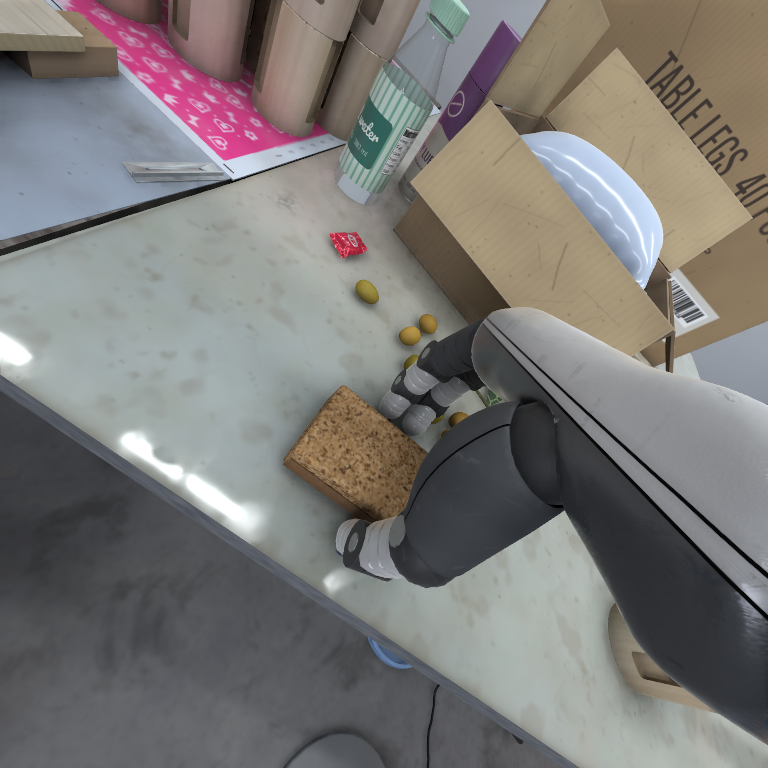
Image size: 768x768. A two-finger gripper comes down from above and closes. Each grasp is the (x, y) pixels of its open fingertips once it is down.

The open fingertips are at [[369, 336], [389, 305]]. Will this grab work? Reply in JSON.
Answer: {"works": false, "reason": "misses"}

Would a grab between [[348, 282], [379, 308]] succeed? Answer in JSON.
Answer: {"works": true}

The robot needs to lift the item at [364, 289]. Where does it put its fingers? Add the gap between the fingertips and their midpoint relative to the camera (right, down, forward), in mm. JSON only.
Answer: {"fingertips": [[350, 280], [376, 311]], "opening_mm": 39, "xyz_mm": [-20, -85, 317]}

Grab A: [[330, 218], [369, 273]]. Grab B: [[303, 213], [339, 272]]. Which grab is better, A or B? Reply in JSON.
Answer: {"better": "A", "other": "misses"}

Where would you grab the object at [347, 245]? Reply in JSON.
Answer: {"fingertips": [[333, 224], [360, 270]]}

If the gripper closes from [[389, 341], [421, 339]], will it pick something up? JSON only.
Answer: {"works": true}

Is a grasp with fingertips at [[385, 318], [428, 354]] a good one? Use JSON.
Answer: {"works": true}

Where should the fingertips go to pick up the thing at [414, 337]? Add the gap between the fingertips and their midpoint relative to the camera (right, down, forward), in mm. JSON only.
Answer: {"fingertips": [[379, 319], [430, 358]], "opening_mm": 65, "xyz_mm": [21, -44, 323]}

